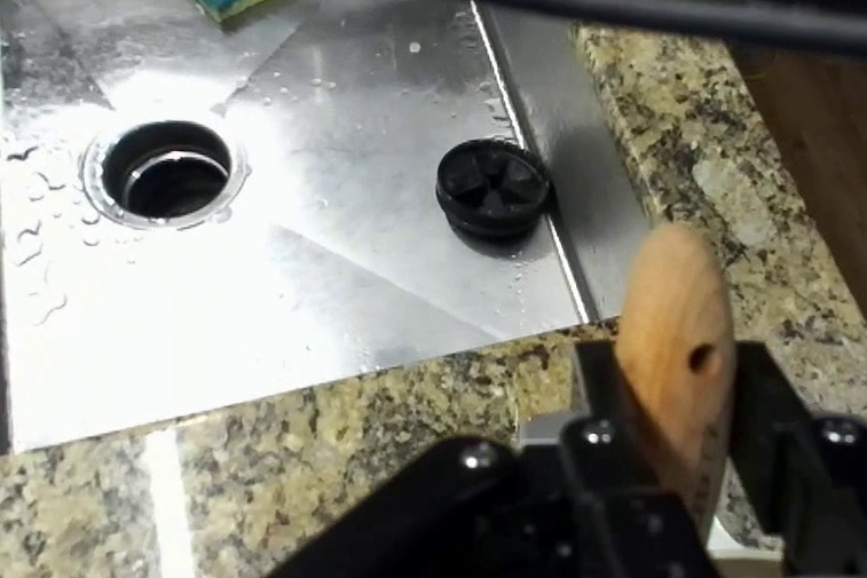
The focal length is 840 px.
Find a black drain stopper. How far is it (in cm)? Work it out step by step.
Location: (491, 188)
Edges: (438, 176), (546, 202)
Size in pixels = sqrt((546 - 438)**2 + (202 - 176)**2) = 111 px
Actual size ~ 8.2 cm
Depth = focal length * actual size / size in pixels = 840 * 8.2 / 111 = 62.1 cm
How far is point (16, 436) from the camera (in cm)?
51.8
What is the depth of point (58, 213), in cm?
59.1
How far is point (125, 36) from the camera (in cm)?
66.7
